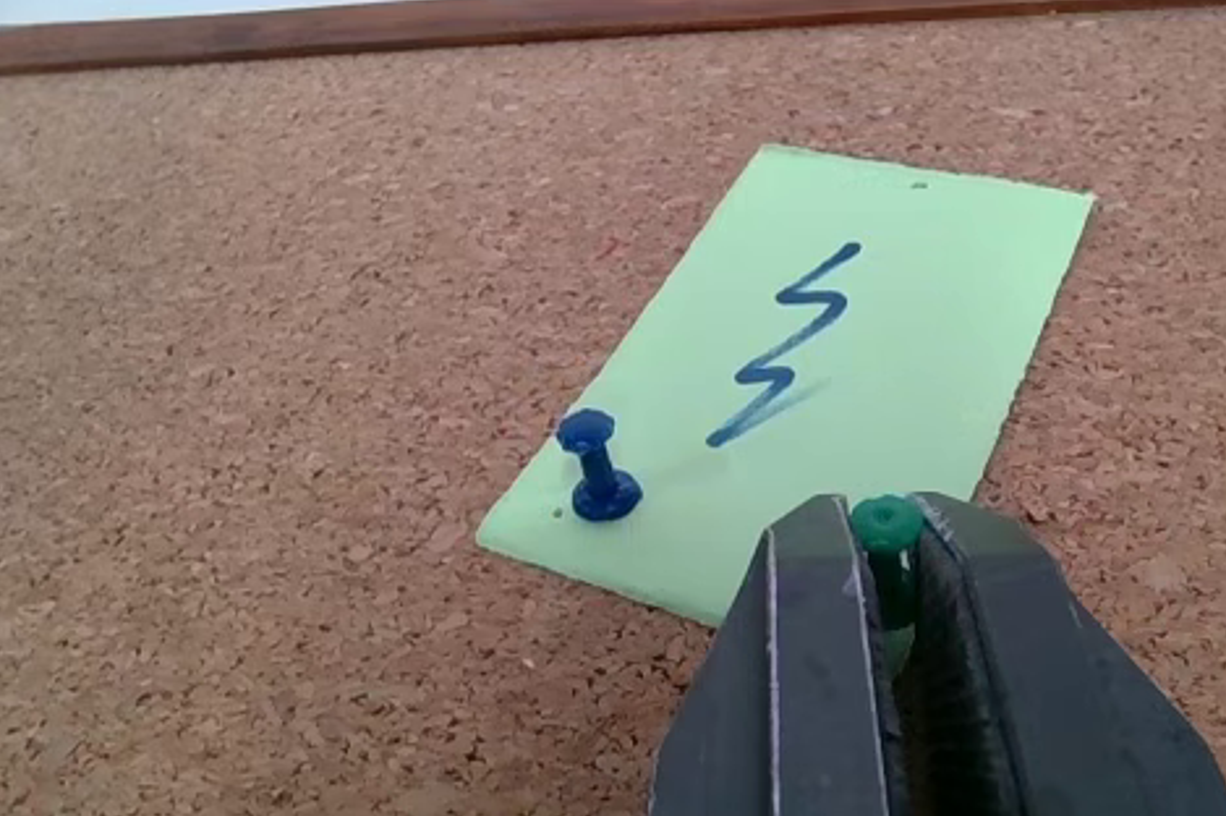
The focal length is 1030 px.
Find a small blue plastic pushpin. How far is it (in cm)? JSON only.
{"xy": [597, 464], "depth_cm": 11.7}
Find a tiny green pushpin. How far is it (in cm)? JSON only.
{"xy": [887, 529], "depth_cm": 9.6}
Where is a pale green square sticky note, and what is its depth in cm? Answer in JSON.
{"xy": [811, 380], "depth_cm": 13.1}
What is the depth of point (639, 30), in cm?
20.0
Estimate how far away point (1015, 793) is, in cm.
6.2
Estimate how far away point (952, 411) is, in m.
0.124
